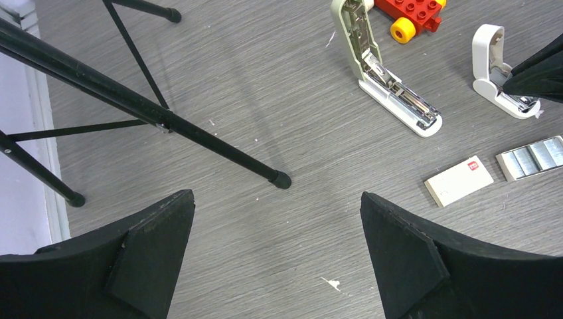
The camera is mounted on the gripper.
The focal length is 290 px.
**Determine which is closer to the fingertips between the yellow wheel at pixel <403, 31> and the stand at pixel <22, 46>. Tell me briefly.**
The stand is closer.

**The small box at pixel <462, 179> vs the stapler at pixel <491, 70>, closer to tool tip? Tell me briefly.**
The answer is the small box.

